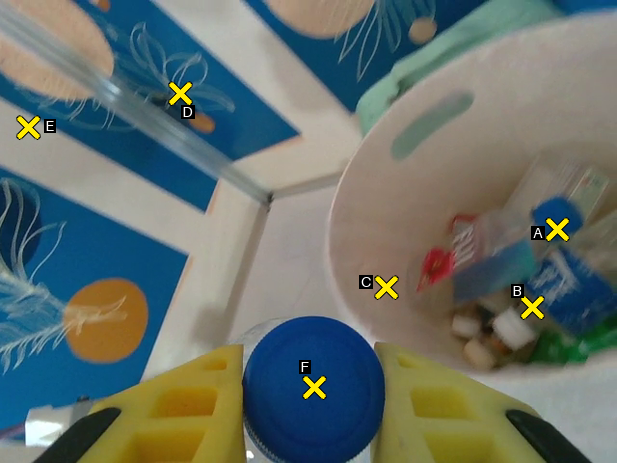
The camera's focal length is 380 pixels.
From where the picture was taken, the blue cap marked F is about 7 centimetres away.
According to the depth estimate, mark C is 36 centimetres from the camera.
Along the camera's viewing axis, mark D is 76 centimetres out.
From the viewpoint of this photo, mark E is 68 centimetres away.
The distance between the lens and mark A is 28 centimetres.
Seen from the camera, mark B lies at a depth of 31 centimetres.
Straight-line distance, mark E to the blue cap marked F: 81 centimetres.
